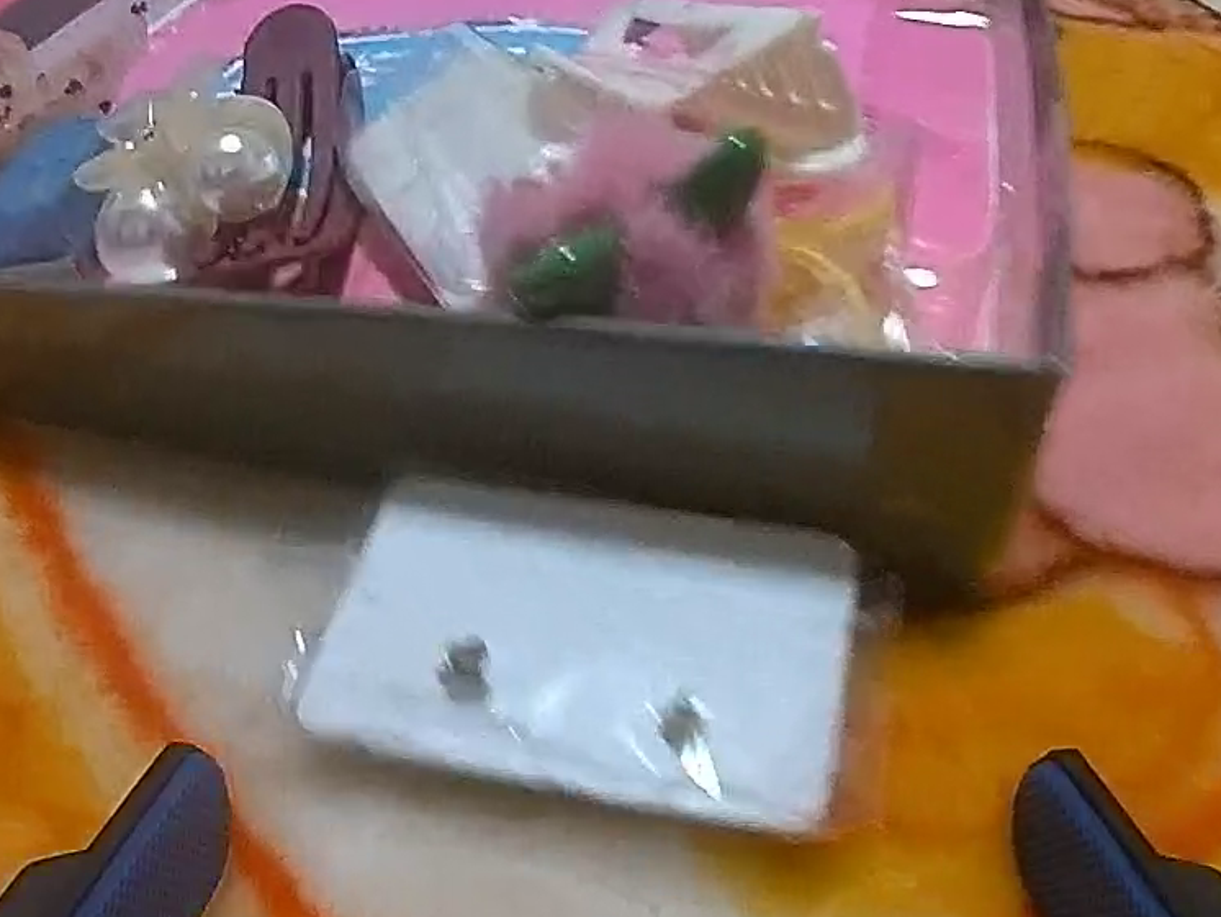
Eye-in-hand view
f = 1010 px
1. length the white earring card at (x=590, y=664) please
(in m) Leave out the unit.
0.06
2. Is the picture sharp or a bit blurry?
A bit blurry
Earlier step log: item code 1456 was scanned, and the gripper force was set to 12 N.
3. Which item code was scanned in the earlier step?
1456
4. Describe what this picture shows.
A gripper is over a colourful printed cloth, where a small white card with two studs in clear plastic lies in front of an open box of hair clips and other small accessories.
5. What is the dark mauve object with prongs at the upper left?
It looks like a hair claw clip.
